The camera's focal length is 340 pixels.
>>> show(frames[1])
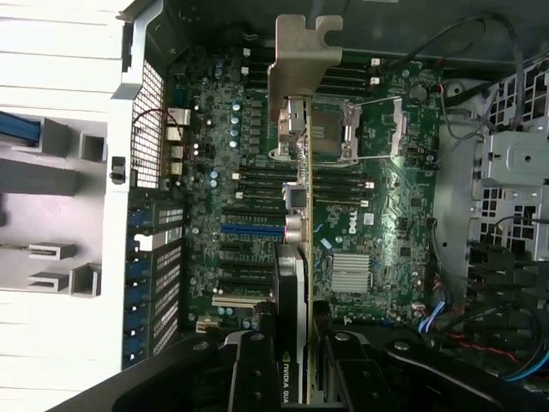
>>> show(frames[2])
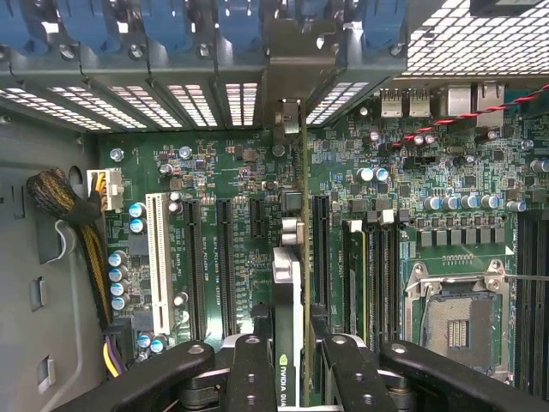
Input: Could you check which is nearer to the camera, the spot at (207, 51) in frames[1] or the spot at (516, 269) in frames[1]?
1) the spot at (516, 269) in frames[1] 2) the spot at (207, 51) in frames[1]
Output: 1
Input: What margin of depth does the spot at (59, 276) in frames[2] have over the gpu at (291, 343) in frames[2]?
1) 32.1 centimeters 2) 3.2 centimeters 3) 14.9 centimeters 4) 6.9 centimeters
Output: 2
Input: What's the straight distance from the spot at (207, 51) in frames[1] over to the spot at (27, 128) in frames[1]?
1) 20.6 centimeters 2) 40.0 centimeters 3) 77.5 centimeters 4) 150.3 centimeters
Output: 1
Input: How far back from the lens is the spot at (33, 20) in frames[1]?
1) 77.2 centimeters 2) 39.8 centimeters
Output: 2
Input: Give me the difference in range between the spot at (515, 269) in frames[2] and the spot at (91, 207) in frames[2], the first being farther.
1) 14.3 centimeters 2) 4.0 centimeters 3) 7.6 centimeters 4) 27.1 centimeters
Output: 3
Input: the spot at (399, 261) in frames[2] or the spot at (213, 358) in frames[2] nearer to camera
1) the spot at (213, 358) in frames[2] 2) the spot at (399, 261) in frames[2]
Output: 1
